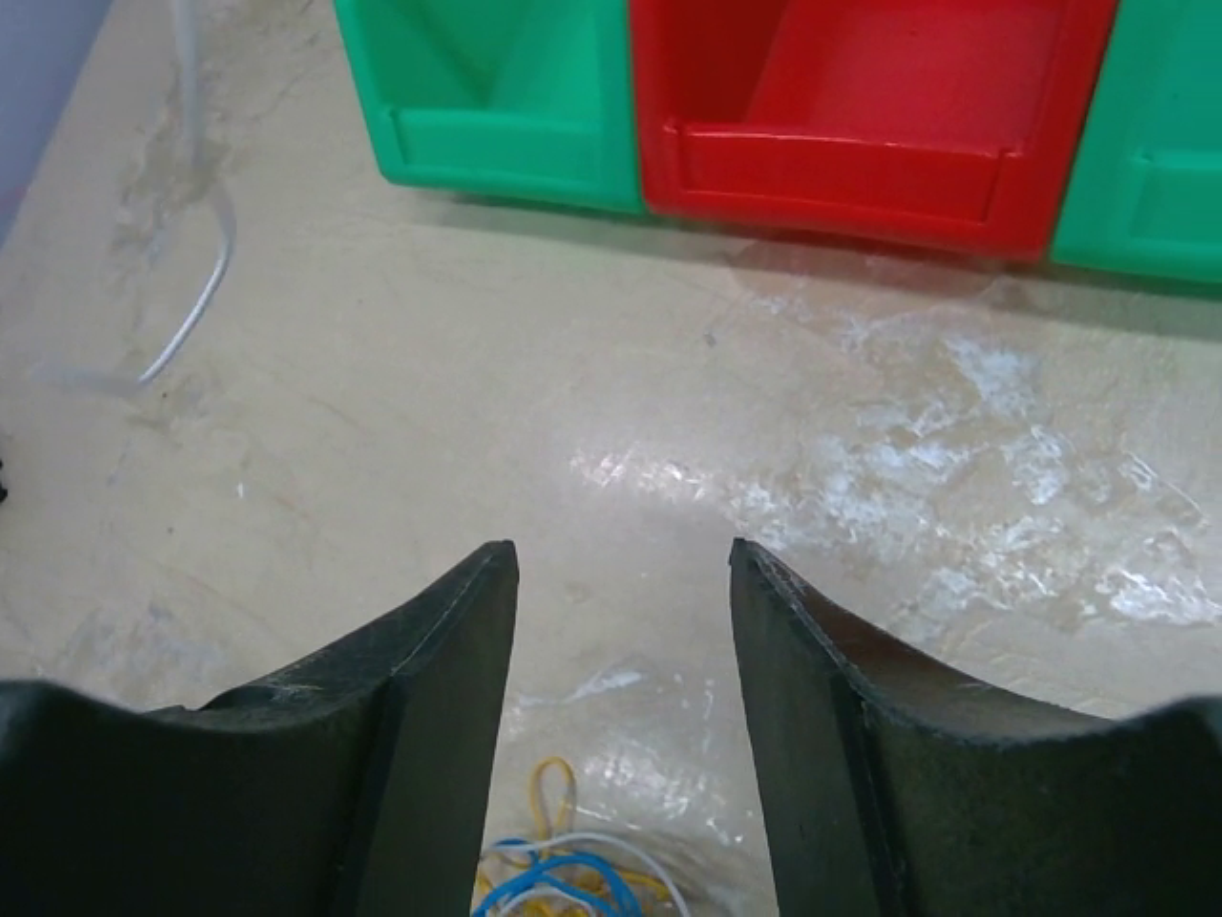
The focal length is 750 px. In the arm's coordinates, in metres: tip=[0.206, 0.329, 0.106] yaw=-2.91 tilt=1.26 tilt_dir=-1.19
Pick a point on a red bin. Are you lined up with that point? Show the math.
Red bin: at (936, 106)
Where the gripper would land if lowered vertically: (748, 623)
Error right in the image ≈ 0.077 m
Error up in the image ≈ 0.160 m
Image right, in the arm's axes = (cos(yaw), sin(yaw)) = (cos(-2.91), sin(-2.91)) = (-0.973, -0.230)
Image up, in the arm's axes = (-sin(yaw), cos(yaw)) = (0.230, -0.973)
Move = error right × image right + error up × image up = 0.077 × (-0.973, -0.230) + 0.160 × (0.230, -0.973) = (-0.038, -0.173) m
New position = tip + move = (0.206, 0.329) + (-0.038, -0.173) = (0.168, 0.156) m
Distance to move = √((-0.038)² + (-0.173)²) = 0.177 m
Lined up (within 0.02 m)? 0.177 ≥ 0.02, so no
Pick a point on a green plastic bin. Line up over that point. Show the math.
Green plastic bin: at (489, 96)
Where the gripper would land if lowered vertically: (748, 623)
Error right in the image ≈ -0.094 m
Error up in the image ≈ 0.228 m
Image right, in the arm's axes = (cos(yaw), sin(yaw)) = (cos(-2.91), sin(-2.91)) = (-0.973, -0.230)
Image up, in the arm's axes = (-sin(yaw), cos(yaw)) = (0.230, -0.973)
Move = error right × image right + error up × image up = -0.094 × (-0.973, -0.230) + 0.228 × (0.230, -0.973) = (0.144, -0.200) m
New position = tip + move = (0.206, 0.329) + (0.144, -0.200) = (0.350, 0.129) m
Distance to move = √(0.144² + (-0.200)²) = 0.246 m
Already lined up (within 0.02 m)? 0.246 ≥ 0.02, so no
